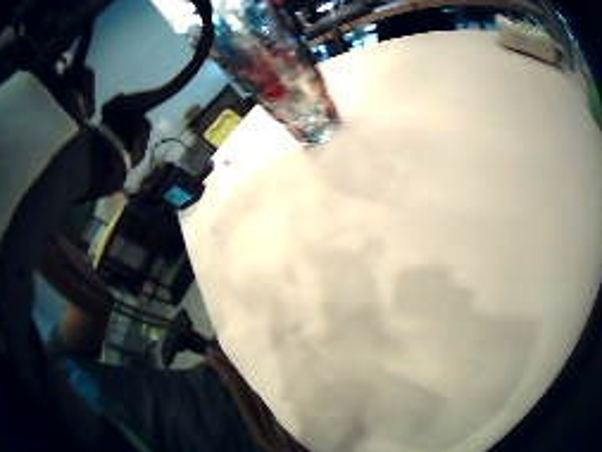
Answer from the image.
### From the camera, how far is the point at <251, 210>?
The depth is 12.6 in.

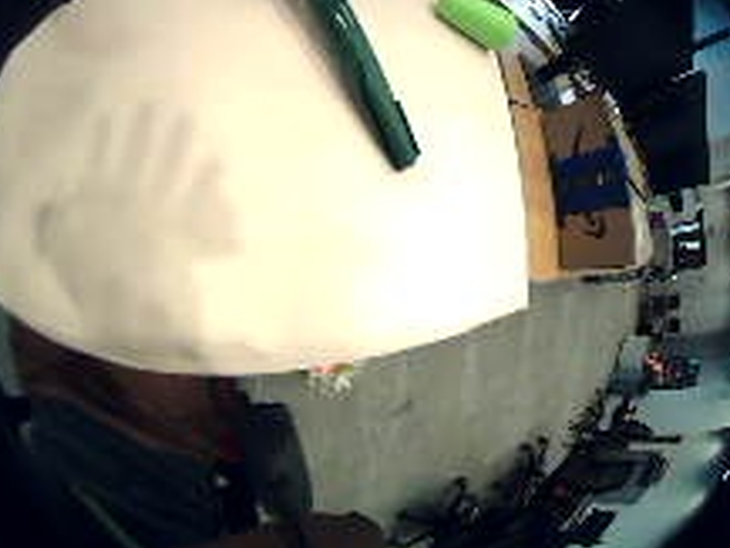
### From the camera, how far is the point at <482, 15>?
The depth is 11.1 in.

